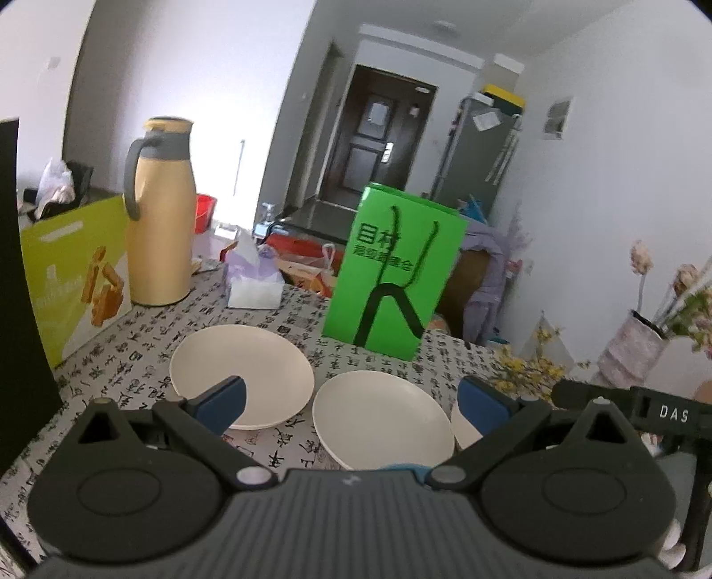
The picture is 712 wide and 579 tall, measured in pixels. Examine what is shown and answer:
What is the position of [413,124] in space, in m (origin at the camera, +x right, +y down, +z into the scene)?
(0.898, -2.543, 4.416)

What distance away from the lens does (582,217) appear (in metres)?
1.448

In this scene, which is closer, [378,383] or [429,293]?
[378,383]

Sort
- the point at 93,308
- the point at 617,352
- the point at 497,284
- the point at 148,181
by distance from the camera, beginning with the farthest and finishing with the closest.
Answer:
1. the point at 497,284
2. the point at 617,352
3. the point at 148,181
4. the point at 93,308

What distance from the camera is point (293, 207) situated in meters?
4.172

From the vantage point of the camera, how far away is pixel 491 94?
8.638ft

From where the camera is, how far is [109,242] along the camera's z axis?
0.400m

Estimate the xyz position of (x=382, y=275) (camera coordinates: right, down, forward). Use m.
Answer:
(0.051, -0.036, 0.564)

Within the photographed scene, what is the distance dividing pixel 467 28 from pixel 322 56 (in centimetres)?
171.5

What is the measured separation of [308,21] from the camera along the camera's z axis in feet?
6.760

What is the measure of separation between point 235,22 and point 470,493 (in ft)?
11.089

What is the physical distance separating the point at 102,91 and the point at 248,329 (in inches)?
160.46

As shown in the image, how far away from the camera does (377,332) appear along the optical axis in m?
0.608

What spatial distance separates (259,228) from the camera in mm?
2911

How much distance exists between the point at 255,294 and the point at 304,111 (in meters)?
3.110

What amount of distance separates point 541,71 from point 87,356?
3.644 metres

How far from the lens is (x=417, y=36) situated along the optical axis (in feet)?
11.534

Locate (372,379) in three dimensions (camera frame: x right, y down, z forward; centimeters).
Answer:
(3.1, 13.2, 52.0)

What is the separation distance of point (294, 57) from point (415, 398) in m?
2.806

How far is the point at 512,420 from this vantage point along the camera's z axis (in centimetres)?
7.9

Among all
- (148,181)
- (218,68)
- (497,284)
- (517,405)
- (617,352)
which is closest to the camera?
(517,405)

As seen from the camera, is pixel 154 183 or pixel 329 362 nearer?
pixel 154 183

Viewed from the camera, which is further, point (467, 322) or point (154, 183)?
point (467, 322)
